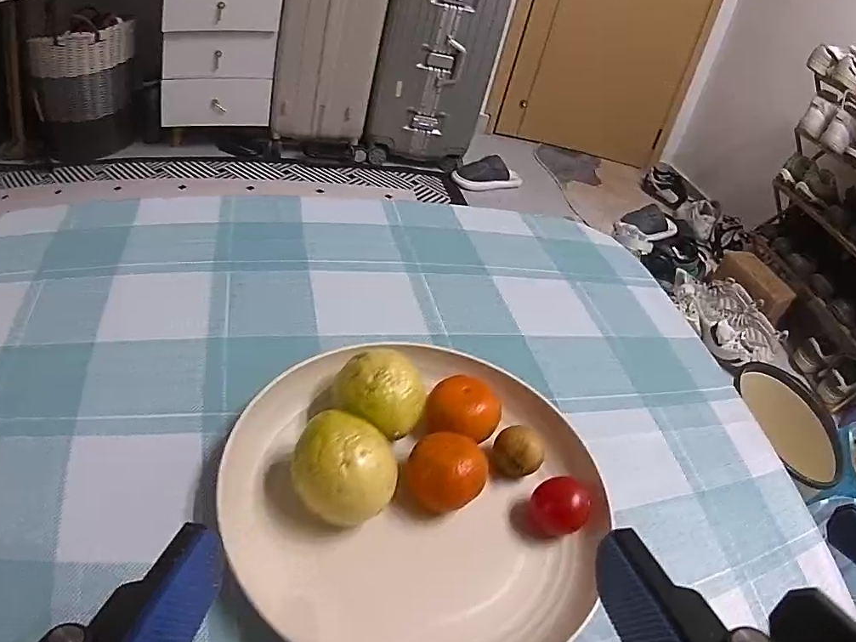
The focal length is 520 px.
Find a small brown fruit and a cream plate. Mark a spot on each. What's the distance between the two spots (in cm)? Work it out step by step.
Small brown fruit: at (518, 450), depth ≈ 26.8 cm
Cream plate: at (423, 620), depth ≈ 22.0 cm
Gap in the image plane ≈ 8.8 cm
Depth gap = 26.8 − 22.0 = 4.8 cm
Straight-line distance = √(gap in the image plane² + depth gap²) = √(8.8² + 4.8²) = 10.0 cm
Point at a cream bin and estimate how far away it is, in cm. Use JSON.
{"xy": [790, 427], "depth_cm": 68.3}
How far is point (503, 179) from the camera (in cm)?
155.0
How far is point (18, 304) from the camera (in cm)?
29.3
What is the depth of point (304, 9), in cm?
113.2
